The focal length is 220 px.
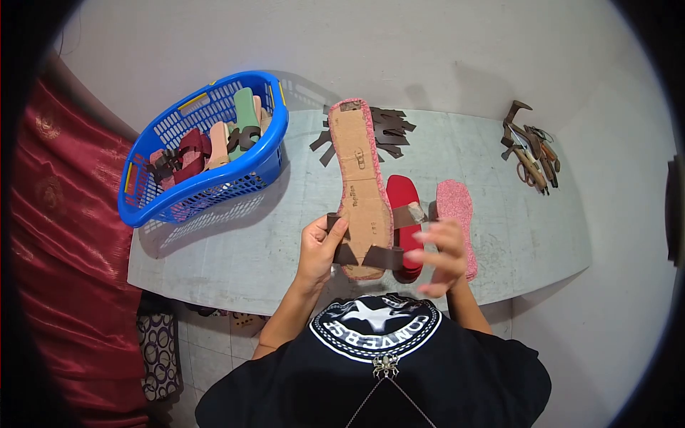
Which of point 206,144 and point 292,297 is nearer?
point 292,297

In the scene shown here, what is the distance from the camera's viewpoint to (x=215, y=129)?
55.3 centimetres

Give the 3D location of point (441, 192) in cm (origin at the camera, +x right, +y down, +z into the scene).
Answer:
(23.2, -4.7, 51.1)

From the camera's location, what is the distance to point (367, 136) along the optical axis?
0.25 m

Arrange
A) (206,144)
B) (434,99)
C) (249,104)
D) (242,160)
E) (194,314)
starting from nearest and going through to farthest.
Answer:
(242,160) → (249,104) → (206,144) → (434,99) → (194,314)

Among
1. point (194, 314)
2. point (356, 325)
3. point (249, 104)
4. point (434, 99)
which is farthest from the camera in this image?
point (194, 314)

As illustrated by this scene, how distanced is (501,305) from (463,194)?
3.682 feet

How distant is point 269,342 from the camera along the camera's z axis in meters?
0.31

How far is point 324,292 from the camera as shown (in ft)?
1.70

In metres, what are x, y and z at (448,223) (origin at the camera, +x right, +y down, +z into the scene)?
(0.124, 0.014, 0.252)

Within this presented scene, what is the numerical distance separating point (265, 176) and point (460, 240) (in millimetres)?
503

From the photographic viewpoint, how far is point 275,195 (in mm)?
608

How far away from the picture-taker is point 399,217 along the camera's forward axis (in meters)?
0.28

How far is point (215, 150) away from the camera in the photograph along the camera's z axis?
528mm

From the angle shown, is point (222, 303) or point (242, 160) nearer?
point (242, 160)

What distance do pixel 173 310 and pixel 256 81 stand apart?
1.61 meters

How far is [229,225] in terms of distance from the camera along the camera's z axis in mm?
588

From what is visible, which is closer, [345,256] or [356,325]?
[356,325]

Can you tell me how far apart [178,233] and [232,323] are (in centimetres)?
85.7

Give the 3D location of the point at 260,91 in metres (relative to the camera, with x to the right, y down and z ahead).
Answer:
(-0.260, -0.355, 0.543)

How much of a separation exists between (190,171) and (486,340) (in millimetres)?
743

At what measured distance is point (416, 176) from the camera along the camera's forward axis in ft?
2.06

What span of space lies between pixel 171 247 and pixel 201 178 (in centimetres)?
35.9
